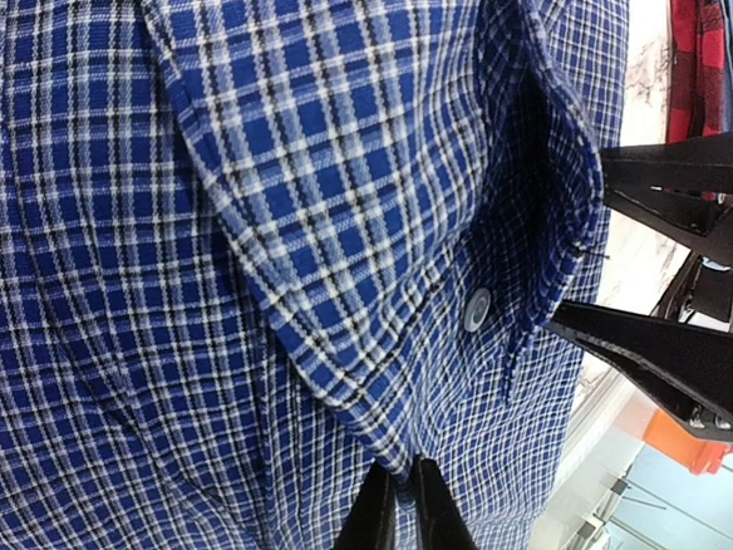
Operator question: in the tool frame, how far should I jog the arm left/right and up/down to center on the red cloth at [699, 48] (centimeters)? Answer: right: 17.7 centimeters / up: 12.2 centimeters
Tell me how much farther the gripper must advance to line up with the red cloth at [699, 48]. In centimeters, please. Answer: about 16.3 centimeters
